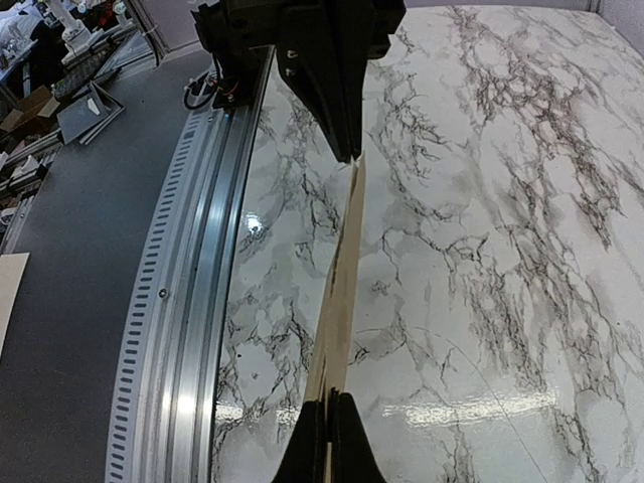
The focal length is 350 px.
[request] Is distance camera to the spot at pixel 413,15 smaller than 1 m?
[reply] yes
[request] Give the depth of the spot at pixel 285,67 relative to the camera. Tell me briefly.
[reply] Approximately 0.184 m.
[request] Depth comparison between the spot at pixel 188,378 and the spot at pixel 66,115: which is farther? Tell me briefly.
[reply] The spot at pixel 66,115 is more distant.
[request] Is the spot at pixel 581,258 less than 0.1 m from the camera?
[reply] no
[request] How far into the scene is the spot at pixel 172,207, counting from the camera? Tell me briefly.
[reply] The camera is 0.415 m from the spot at pixel 172,207.
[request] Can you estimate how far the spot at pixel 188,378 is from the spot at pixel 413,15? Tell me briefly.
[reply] I'd say 0.674 m.
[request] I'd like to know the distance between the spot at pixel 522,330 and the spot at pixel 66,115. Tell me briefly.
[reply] Estimated: 0.936 m.
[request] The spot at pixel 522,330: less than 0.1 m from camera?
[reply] no
